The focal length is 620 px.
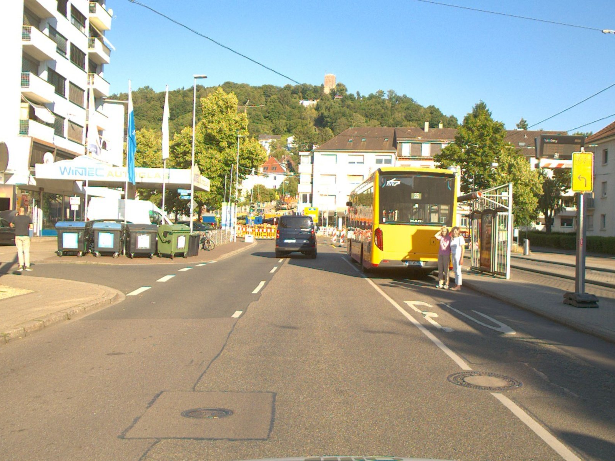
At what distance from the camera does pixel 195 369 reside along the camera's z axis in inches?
267

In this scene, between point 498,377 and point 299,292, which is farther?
point 299,292

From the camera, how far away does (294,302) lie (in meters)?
12.9

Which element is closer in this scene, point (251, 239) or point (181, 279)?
point (181, 279)

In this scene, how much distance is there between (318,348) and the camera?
8.01 metres

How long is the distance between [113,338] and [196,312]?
2.70 metres

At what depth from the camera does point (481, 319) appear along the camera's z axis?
427 inches

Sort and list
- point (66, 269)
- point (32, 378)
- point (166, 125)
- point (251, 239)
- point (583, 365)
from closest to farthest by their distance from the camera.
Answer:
point (32, 378)
point (583, 365)
point (66, 269)
point (166, 125)
point (251, 239)

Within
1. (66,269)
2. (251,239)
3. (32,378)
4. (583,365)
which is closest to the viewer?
(32,378)

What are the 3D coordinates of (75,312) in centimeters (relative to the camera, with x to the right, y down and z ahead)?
(-409, 137, 1103)

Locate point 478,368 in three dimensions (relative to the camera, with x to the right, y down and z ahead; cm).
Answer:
(191, 147, 689)

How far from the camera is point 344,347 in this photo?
26.7 ft

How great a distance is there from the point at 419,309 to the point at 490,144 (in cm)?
4661

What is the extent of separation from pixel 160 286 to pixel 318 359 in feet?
31.6

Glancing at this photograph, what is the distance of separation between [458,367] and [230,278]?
1186cm

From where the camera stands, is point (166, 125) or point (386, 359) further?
point (166, 125)

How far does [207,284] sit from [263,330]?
7.34m

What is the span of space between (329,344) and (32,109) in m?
37.5

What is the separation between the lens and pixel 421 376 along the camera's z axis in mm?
6450

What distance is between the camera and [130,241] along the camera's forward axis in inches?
1071

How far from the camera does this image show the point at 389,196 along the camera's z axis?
722 inches

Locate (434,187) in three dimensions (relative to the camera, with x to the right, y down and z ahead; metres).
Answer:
(3.79, -1.22, 18.37)

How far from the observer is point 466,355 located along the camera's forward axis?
7.81m
